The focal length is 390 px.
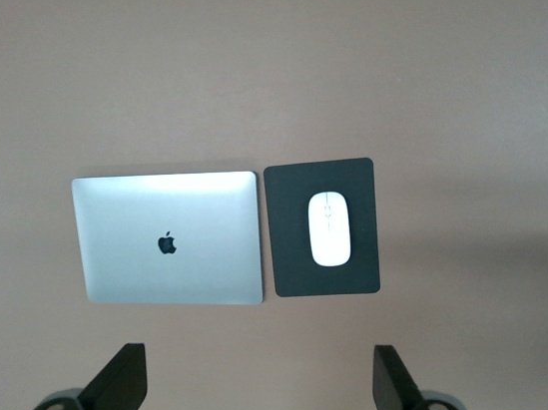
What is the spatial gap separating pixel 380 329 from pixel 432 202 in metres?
0.21

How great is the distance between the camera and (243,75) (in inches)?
22.75

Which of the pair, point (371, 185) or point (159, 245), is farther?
point (159, 245)

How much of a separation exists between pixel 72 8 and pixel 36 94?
0.475ft

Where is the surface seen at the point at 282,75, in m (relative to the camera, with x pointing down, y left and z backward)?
(-0.189, -0.013, -0.570)

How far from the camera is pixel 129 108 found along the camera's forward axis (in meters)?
0.61

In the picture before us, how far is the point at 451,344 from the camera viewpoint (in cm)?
58.6

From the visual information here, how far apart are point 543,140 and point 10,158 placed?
0.82 meters

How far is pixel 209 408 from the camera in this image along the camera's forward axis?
66.2 centimetres

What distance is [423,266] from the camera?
57.7 cm

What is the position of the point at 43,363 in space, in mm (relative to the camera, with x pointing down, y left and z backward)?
(289, 419, -698)

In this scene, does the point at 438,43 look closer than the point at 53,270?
Yes

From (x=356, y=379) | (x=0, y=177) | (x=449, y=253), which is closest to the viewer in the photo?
(x=449, y=253)

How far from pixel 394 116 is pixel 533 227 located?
10.18 inches

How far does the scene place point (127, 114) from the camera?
612 mm

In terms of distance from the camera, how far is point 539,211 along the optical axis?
0.54 meters

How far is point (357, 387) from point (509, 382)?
0.23 metres

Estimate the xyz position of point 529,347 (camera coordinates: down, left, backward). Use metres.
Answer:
(0.218, -0.391, -0.569)

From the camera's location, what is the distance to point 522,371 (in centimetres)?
57.6

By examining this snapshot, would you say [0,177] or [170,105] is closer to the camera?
[170,105]

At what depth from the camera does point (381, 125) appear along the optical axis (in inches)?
22.00

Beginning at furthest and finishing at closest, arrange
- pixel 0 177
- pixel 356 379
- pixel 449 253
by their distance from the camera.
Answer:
pixel 0 177, pixel 356 379, pixel 449 253

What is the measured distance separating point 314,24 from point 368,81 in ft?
0.36
